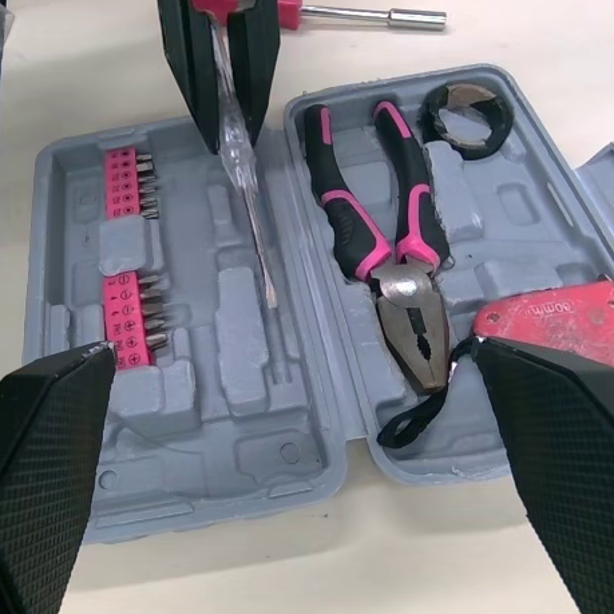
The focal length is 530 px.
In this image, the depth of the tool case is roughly 20.8 centimetres.
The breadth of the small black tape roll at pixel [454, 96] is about 4.3 centimetres.
